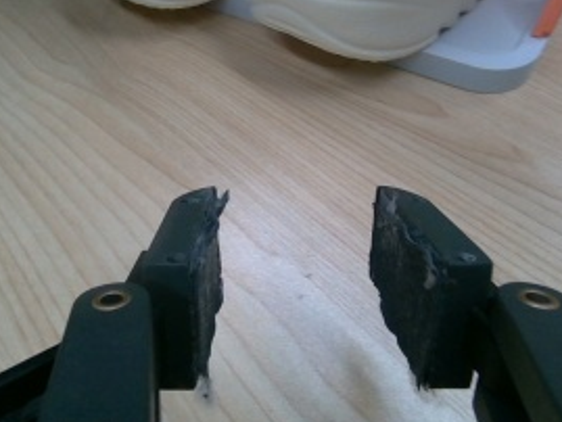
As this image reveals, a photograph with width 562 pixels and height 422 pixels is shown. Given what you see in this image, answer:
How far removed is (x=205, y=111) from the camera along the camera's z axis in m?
0.201

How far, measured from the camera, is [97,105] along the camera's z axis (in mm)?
208

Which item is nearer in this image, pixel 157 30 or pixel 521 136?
pixel 521 136

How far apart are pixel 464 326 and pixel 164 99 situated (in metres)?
0.171

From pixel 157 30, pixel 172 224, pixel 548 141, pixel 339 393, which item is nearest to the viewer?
pixel 172 224

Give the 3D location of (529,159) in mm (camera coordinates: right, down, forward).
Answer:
(93, -19, 174)

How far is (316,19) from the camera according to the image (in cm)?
17.2

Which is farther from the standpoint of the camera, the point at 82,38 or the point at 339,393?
the point at 82,38

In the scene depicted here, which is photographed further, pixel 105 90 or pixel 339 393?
pixel 105 90

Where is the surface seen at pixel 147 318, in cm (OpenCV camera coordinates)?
(-1.9, 1.5, 6.4)

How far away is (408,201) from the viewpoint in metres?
0.093

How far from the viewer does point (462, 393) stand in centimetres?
13.0

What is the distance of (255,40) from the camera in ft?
0.745

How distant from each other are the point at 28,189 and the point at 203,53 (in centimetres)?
10.5

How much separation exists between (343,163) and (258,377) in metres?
0.086

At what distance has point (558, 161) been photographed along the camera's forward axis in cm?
17.3

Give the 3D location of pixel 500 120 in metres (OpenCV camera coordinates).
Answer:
(0.088, -0.037, 0.186)

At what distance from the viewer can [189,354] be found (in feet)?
0.246

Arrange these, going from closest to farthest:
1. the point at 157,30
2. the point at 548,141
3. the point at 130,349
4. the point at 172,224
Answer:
the point at 130,349
the point at 172,224
the point at 548,141
the point at 157,30

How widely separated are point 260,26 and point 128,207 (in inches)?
4.83

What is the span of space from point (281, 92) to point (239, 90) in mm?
19

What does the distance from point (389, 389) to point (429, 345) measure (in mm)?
61

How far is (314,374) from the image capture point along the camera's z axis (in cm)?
13.5
